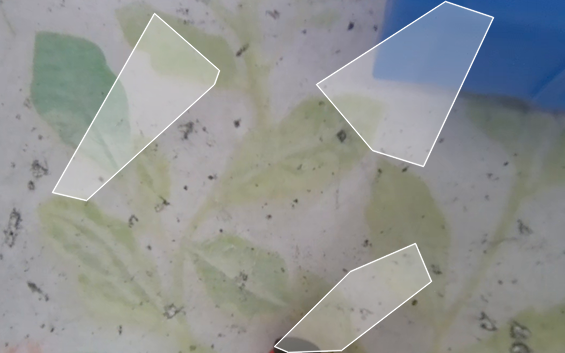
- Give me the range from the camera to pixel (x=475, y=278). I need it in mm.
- 108 millimeters.
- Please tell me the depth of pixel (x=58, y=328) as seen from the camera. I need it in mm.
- 126 millimeters.
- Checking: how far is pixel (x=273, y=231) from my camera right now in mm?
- 119 millimeters.
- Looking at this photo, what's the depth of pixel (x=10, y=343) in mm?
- 128 millimeters.
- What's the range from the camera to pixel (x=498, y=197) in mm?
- 110 millimeters.
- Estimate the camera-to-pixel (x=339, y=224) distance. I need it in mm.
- 116 millimeters.
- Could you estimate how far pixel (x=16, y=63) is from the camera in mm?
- 140 millimeters.
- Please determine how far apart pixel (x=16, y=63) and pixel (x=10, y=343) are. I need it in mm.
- 92 millimeters.
